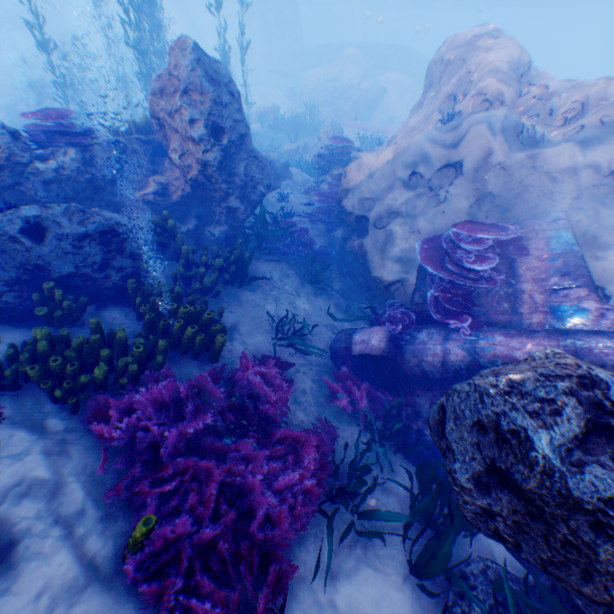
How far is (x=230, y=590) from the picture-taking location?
2.81 metres

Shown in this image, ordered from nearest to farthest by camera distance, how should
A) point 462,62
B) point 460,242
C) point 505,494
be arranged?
1. point 505,494
2. point 460,242
3. point 462,62

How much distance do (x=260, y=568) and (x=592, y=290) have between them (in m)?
5.41

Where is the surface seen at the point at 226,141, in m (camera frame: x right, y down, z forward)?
(-1.86, -3.85, 7.14)

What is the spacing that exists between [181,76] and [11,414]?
6.98 m

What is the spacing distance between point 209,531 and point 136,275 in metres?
4.57

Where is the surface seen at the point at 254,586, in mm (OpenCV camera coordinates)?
(-452, 2418, 2654)

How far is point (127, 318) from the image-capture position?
5.50 m

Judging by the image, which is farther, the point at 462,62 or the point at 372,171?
the point at 462,62

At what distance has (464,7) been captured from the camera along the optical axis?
50344 mm

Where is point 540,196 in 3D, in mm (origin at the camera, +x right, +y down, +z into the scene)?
(4637, -2199, 6094)

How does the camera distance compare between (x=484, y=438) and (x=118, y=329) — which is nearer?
(x=484, y=438)

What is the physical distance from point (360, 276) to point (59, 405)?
286 inches

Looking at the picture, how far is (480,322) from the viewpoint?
5086mm

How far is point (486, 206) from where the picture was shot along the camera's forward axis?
22.5 feet

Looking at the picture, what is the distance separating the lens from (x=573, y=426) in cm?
229

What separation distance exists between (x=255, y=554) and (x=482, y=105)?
37.6ft

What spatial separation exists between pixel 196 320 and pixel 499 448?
4.63m

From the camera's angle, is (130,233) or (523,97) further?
(523,97)

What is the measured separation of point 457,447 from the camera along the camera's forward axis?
2777 millimetres

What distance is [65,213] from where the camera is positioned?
5082 millimetres

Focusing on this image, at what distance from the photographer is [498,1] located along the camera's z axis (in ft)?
149

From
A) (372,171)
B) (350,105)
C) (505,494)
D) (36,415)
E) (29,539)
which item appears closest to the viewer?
(505,494)
